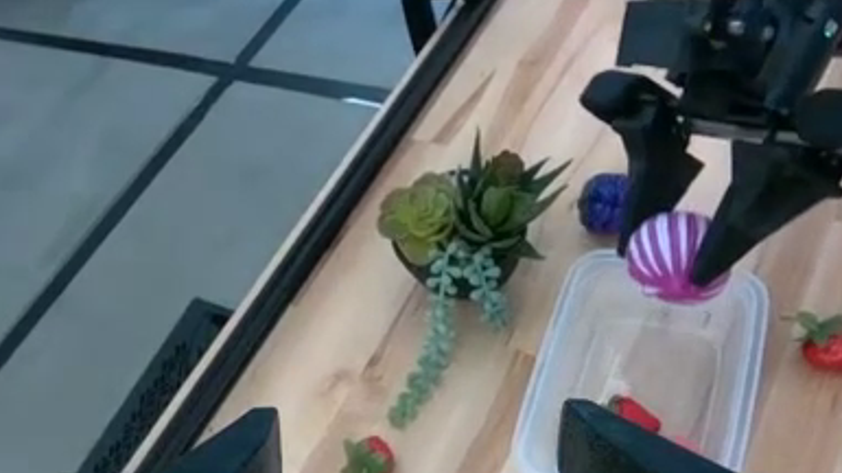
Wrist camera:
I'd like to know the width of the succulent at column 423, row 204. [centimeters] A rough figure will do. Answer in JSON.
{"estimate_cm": 6}
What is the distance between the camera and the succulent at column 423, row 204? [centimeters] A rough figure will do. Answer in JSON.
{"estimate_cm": 51}
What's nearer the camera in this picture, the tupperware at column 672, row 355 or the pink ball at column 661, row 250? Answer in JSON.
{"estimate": "pink ball"}
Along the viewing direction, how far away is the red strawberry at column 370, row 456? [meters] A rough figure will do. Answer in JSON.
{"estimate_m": 0.48}
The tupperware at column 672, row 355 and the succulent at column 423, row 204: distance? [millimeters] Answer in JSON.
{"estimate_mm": 201}
